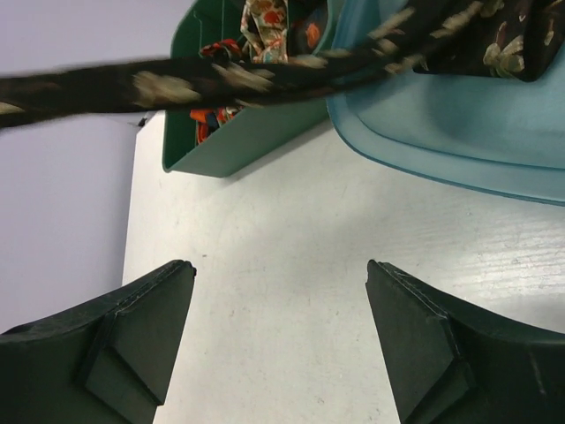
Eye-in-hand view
the green tray at (256,132) left/right from fingers	left 0.9 inches
end effector advance needed to reach the green tray at (256,132)	8.4 inches
